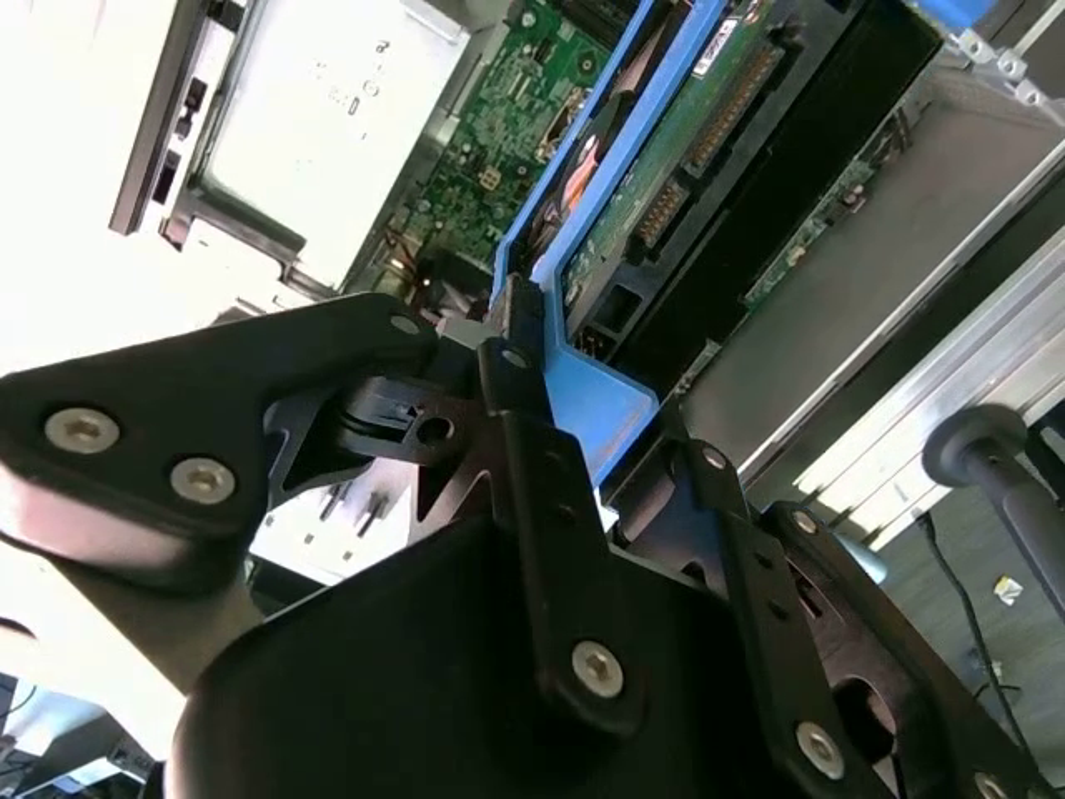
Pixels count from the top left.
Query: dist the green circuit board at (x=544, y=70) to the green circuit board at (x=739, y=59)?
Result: About 315 mm
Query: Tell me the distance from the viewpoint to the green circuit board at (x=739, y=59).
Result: About 117 mm
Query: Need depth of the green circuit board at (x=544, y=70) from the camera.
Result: About 399 mm
